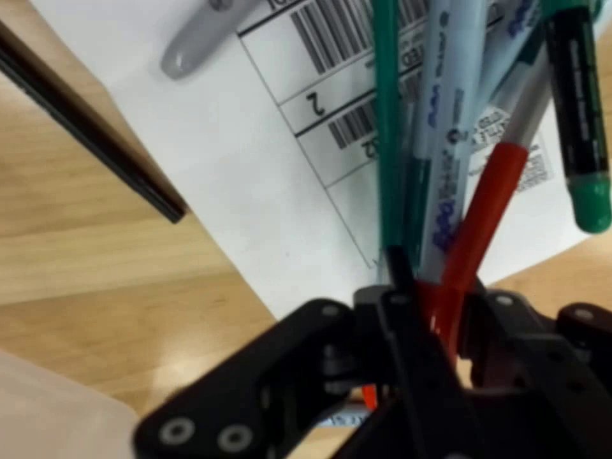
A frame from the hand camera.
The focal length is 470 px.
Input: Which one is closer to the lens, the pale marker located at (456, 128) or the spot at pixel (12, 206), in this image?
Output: pale marker located at (456, 128)
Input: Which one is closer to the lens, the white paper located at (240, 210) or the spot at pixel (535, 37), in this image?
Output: spot at pixel (535, 37)
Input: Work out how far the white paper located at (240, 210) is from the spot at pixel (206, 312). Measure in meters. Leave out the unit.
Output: 0.051
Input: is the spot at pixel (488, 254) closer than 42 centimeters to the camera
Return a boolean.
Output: True
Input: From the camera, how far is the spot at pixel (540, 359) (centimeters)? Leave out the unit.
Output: 9.2
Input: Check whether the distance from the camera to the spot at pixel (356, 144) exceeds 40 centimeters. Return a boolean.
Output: False
